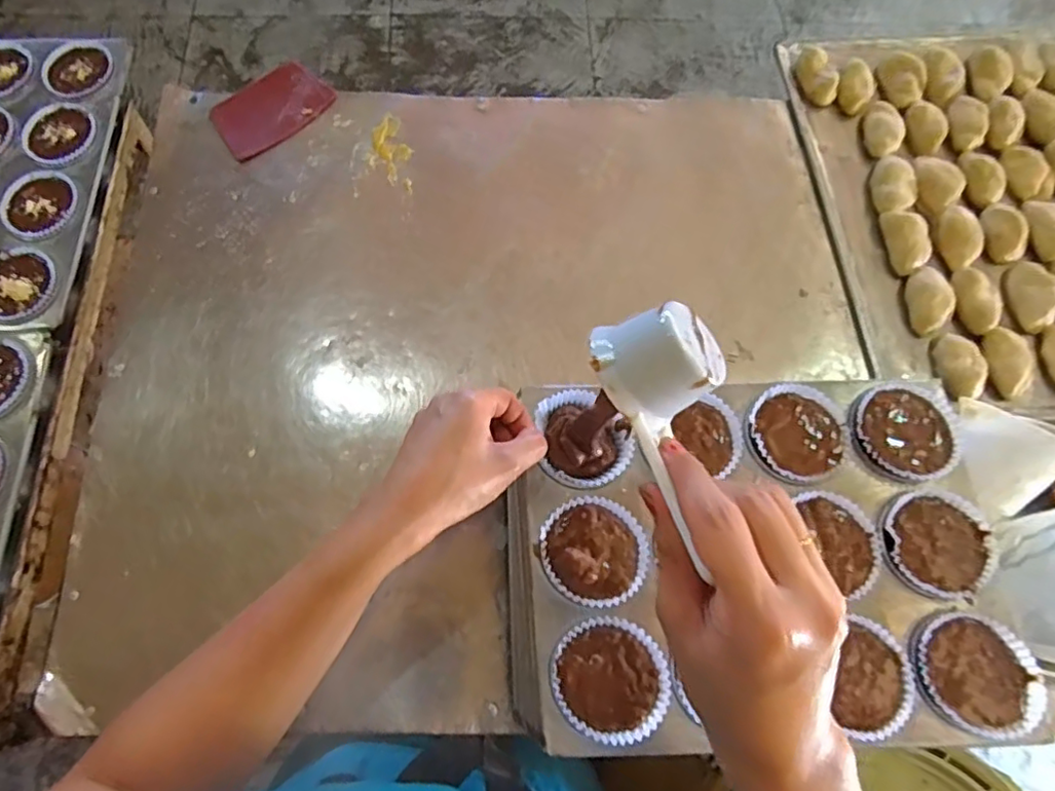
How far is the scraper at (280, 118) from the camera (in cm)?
64.0
